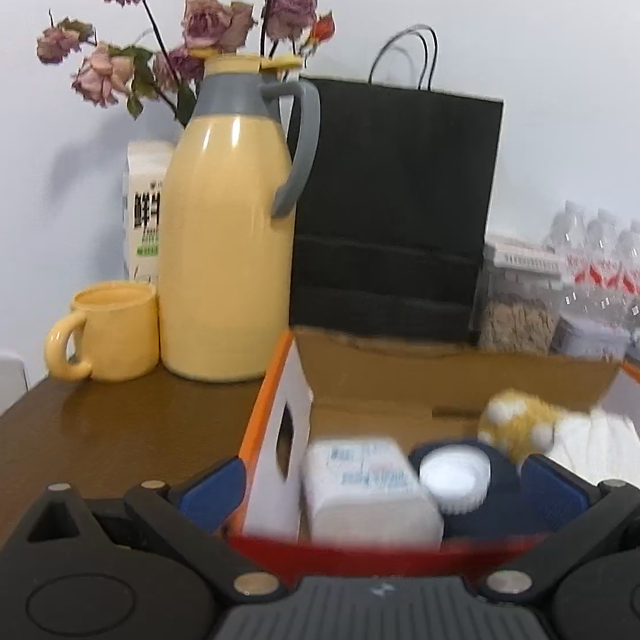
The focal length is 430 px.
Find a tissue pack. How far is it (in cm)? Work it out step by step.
Pixel: (364, 486)
Endpoints: (304, 492), (429, 492)
Size in the image = 429 - 304 = 125 px
Real size ≈ 6.8 cm
Distance from the camera = focal length · real size / size in the image = 430 · 6.8 / 125 = 23.4 cm
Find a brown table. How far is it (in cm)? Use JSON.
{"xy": [98, 422], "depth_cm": 30.5}
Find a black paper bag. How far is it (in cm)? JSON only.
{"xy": [393, 208], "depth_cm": 50.2}
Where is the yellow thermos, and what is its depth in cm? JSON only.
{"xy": [225, 237], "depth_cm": 35.7}
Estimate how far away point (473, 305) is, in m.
0.58
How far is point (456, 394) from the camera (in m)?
0.39
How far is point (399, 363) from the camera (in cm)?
37.6
